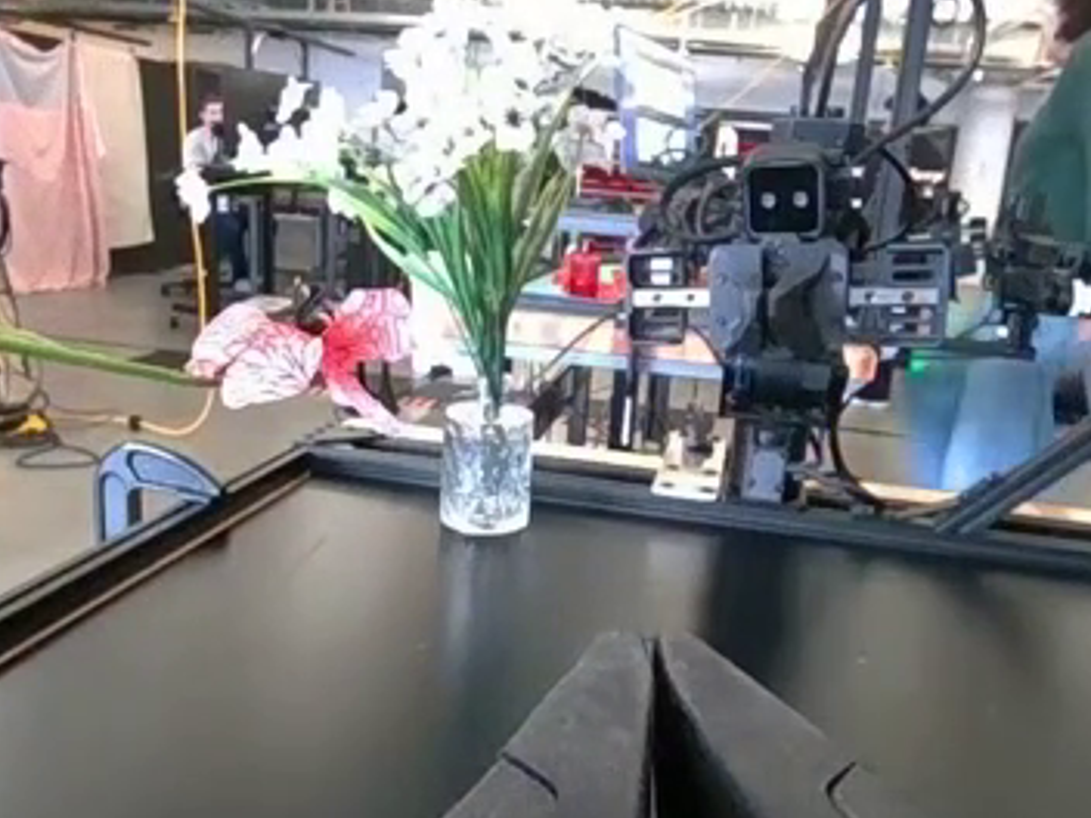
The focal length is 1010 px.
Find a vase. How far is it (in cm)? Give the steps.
Position in the image: (485, 441)
Endpoints: (486, 401), (486, 534)
Size in the image = 534 - 401 = 133 px
Physical size ≈ 9.3 cm
Depth = focal length × physical size / size in the image = 1010 × 9.3 / 133 = 70.6 cm
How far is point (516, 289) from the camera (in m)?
0.654
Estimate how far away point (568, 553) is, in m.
0.681
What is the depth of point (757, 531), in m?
0.746
